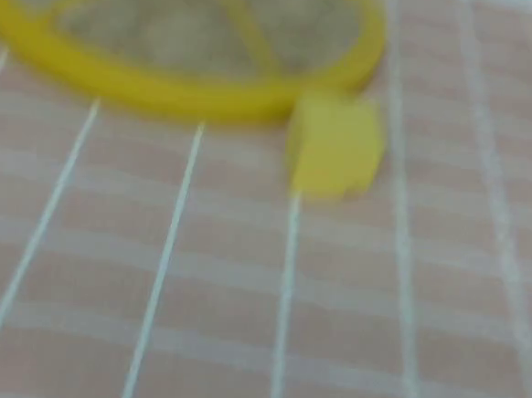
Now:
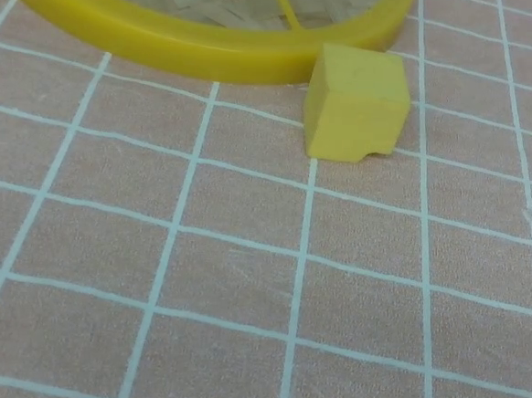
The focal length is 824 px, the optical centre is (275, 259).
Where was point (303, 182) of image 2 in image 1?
[286, 215]
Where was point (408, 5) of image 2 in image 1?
[381, 51]
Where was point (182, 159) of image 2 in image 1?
[170, 197]
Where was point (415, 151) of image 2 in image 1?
[391, 182]
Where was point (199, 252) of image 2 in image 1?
[189, 282]
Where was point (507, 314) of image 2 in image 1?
[485, 333]
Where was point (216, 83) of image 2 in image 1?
[201, 124]
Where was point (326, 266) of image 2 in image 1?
[311, 292]
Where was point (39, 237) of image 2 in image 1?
[37, 273]
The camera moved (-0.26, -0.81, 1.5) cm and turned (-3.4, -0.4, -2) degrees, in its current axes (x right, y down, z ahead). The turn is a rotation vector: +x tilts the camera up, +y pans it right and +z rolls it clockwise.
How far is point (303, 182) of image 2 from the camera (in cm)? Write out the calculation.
Match in image 1: (286, 215)
Lens distortion: small
With the camera's turn undone = (286, 215) rotated by (3.4, 0.4, 2) degrees = (294, 166)
Shift in y = 166 - 182 = -16 px
Pixels from centre = 166 - 259 = -93 px
Depth = (focal length * move down - pixels from centre * move ahead) / shift = (824 * (-0.81) - (-93) * 1.5) / (-16) = (-667.44 - (-139.5)) / (-16) = -527.94 / (-16) = 33.0 cm
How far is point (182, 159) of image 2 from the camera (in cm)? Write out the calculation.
Match in image 1: (170, 197)
Lens distortion: small
With the camera's turn undone = (170, 197) rotated by (3.4, 0.4, 2) degrees = (178, 144)
Shift in y = 144 - 159 = -15 px
Pixels from centre = 144 - 259 = -115 px
Depth = (focal length * move down - pixels from centre * move ahead) / shift = (824 * (-0.81) - (-115) * 1.5) / (-15) = (-667.44 - (-172.5)) / (-15) = -494.94 / (-15) = 33.0 cm
